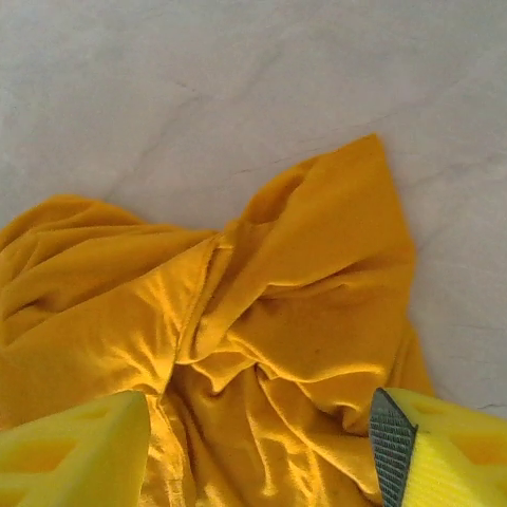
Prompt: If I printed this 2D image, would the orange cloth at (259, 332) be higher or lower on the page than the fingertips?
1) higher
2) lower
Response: 1

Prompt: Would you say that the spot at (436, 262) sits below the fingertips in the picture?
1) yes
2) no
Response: 2

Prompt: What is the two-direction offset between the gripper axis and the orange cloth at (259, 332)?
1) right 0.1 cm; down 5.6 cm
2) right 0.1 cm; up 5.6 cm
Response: 1

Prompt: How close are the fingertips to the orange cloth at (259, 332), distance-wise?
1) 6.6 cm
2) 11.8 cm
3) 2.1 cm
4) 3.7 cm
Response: 2

